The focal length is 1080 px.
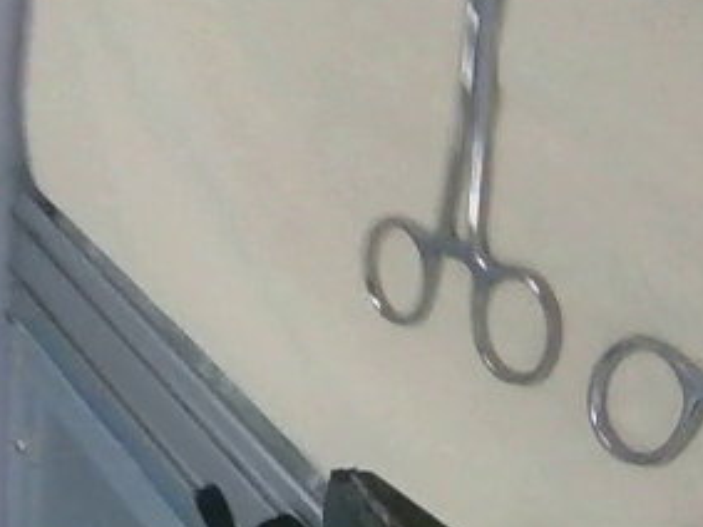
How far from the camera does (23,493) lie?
1.730 feet

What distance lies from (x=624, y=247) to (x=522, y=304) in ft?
0.101

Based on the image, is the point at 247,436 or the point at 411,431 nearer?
the point at 411,431

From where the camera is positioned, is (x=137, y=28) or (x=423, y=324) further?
(x=137, y=28)

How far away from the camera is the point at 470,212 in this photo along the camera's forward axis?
0.264m

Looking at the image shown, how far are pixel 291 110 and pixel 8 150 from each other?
0.637 feet

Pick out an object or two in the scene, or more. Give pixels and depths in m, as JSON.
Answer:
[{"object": "clamps", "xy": [470, 137], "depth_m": 0.259}]

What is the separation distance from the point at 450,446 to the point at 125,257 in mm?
163

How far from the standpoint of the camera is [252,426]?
35.6 cm

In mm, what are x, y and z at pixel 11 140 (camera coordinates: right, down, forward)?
(-145, -53, 447)

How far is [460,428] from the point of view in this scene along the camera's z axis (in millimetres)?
281

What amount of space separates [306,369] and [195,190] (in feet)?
0.234

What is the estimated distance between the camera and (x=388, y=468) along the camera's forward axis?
30.7 cm

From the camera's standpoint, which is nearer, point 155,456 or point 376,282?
point 376,282

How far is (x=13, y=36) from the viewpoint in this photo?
42.4cm

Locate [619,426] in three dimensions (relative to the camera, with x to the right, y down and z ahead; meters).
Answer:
(0.056, 0.036, 0.244)

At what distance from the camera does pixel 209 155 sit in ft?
1.112

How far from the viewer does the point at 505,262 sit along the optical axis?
25.9 centimetres
